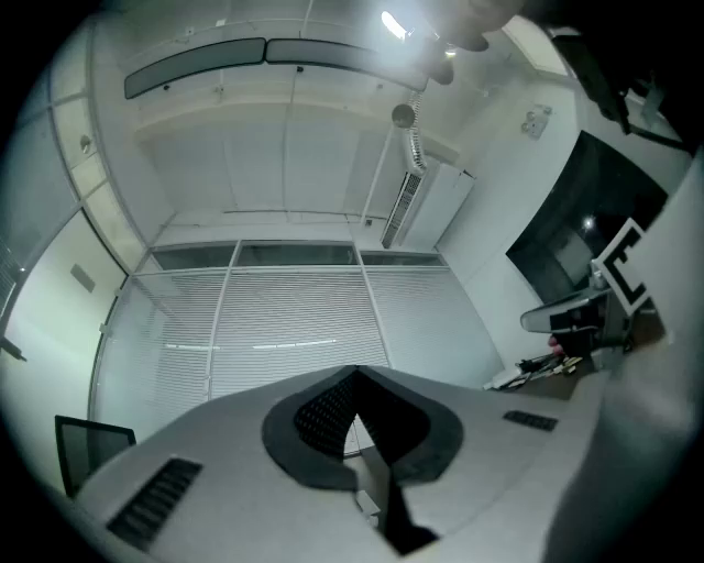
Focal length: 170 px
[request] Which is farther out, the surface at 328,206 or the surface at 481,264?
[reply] surface at 328,206
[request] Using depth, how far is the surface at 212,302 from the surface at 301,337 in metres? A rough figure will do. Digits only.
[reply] 0.8
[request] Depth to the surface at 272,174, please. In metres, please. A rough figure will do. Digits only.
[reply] 1.6
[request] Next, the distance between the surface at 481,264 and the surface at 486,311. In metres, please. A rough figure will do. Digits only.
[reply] 0.5
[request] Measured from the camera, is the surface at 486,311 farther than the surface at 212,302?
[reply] Yes.
